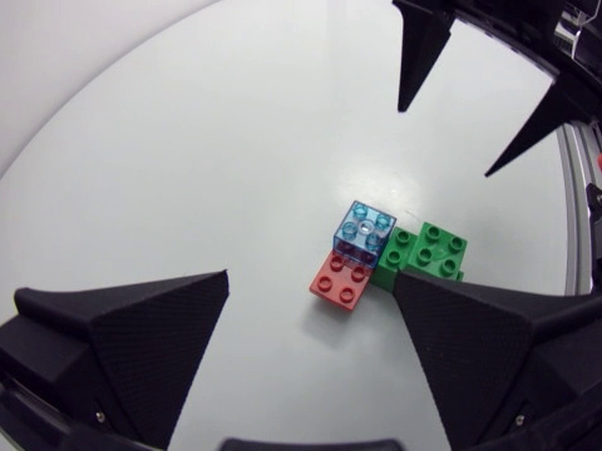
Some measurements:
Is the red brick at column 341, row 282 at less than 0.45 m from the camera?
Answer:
yes
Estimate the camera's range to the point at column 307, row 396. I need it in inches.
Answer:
6.7 in
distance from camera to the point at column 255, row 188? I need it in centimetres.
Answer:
25.8 cm
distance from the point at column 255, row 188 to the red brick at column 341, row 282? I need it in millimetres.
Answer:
126 mm
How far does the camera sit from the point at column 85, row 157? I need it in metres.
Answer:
0.314 m
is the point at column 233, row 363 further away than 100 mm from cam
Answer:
yes
